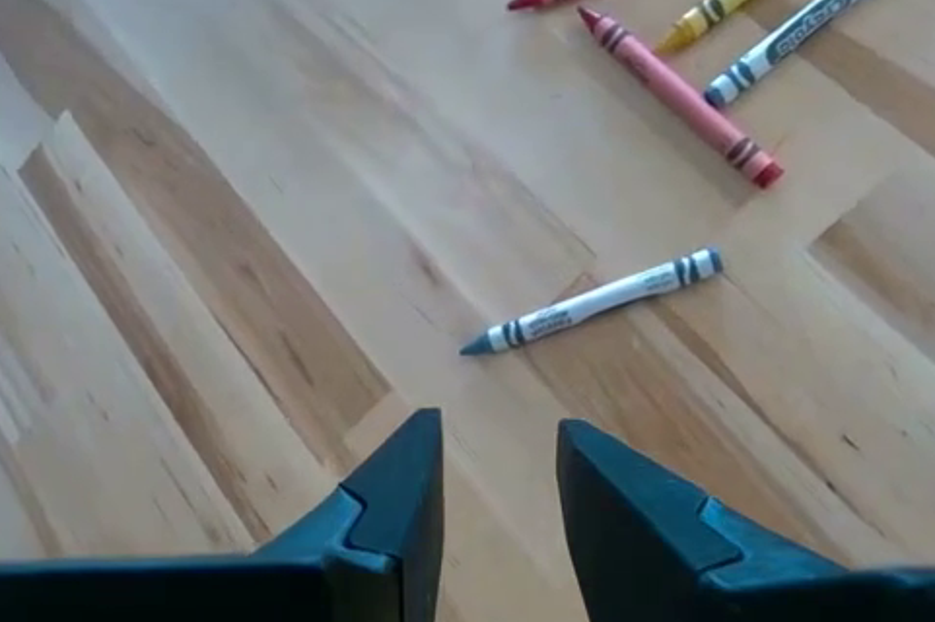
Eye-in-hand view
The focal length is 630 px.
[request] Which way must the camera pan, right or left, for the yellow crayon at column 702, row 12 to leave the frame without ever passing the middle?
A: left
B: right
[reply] A: left
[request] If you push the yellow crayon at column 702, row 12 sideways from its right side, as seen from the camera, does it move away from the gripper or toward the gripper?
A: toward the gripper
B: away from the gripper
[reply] A: toward the gripper
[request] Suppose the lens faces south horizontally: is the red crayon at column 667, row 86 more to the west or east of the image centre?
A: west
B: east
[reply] A: west
